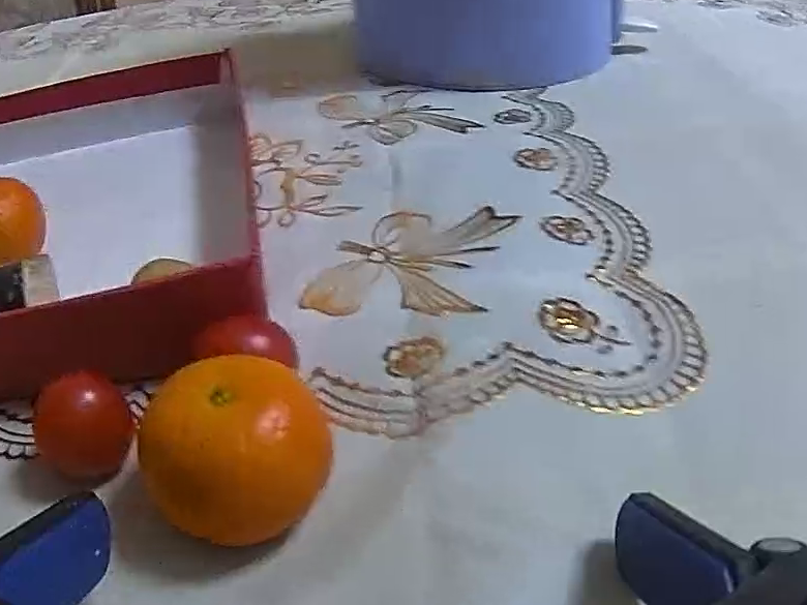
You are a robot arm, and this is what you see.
For someone facing the lens head-on, which arm, left or right, could reach the orange at 231,437 without crossing their body?
right
A person stands in front of the camera, facing it. Which of their hands, right or left, is farther from the orange at 231,437?
left
